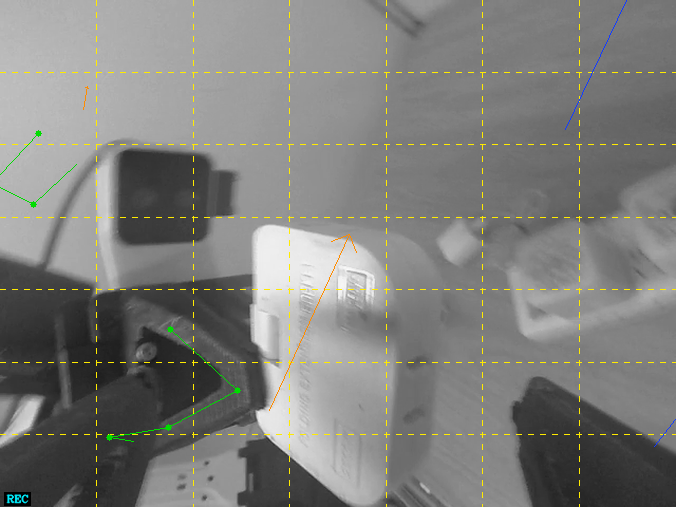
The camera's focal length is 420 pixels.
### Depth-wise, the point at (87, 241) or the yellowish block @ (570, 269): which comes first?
the yellowish block @ (570, 269)

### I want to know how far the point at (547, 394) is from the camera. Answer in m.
0.081 metres

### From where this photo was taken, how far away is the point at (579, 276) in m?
0.299 metres

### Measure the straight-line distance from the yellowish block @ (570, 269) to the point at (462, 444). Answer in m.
0.231 metres

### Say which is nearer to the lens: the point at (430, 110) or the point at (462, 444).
the point at (462, 444)

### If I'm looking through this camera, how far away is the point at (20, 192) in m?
0.574 metres

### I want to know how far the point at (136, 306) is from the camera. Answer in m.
0.159 metres

